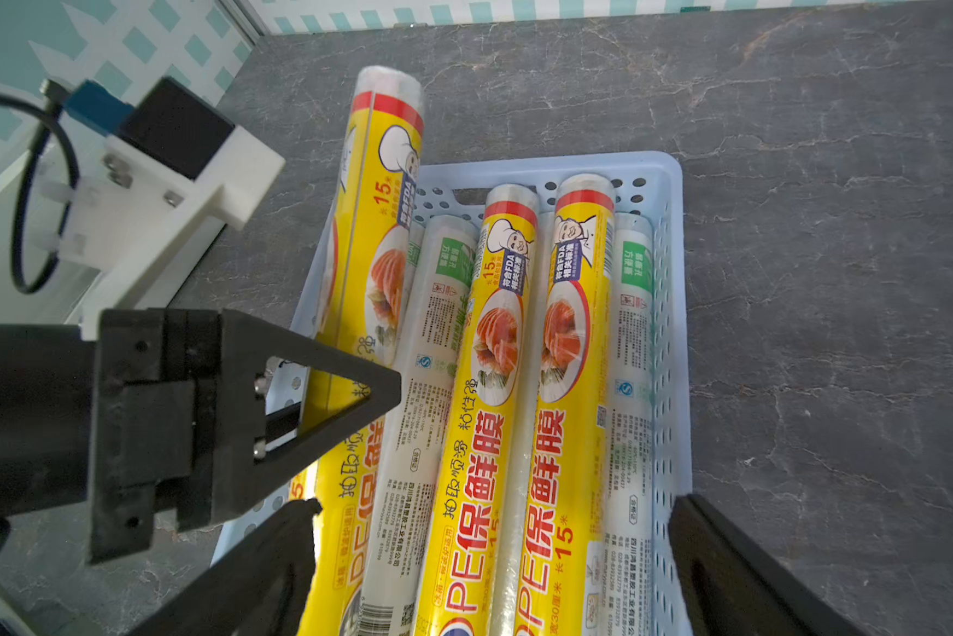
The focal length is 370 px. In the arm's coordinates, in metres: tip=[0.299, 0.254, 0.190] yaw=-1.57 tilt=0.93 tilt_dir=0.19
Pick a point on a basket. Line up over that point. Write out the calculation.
Basket: at (668, 170)
Spot straight below the gripper: (541, 517)
Offset right in the image ~ 0.091 m
Offset up in the image ~ 0.183 m
Image right, in the arm's axes = (cos(yaw), sin(yaw)) = (cos(-1.57), sin(-1.57)) = (0.001, -1.000)
Image up, in the arm's axes = (-sin(yaw), cos(yaw)) = (1.000, 0.001)
Move = offset right * image right + offset up * image up = 0.091 * (0.001, -1.000) + 0.183 * (1.000, 0.001) = (0.183, -0.091) m
Goal = tip + move = (0.299, 0.254) + (0.183, -0.091) = (0.482, 0.163) m
Length of the move = sqrt(0.183**2 + (-0.091)**2) = 0.204 m
Lined up before the move (within 0.02 m)? 0.204 >= 0.02, so no
